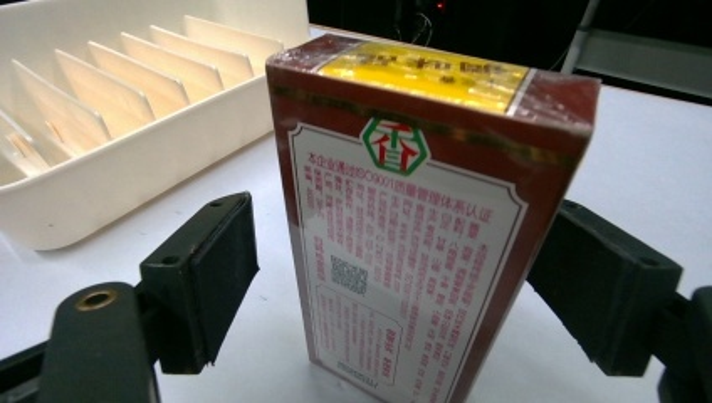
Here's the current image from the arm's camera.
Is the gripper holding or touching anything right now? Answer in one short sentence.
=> No, the jaws are open and don't appear to be holding anything.
What distance separates point 633,138 from the camera in millimeters?
=> Approximately 270 mm.
How far away does point 649,172 sit from the point where this was shot in millimeters?
=> Approximately 240 mm.
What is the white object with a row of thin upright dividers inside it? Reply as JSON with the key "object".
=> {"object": "divided storage tray"}
Depth reading at the red box at 420,219 in millimeters?
=> Approximately 81 mm.
whats closer to the camera point 118,266 or point 251,113
=> Point 118,266.
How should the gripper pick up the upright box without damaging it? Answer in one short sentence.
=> Close the jaws gently on opposite sides of the box so that it doesn't get crushed.
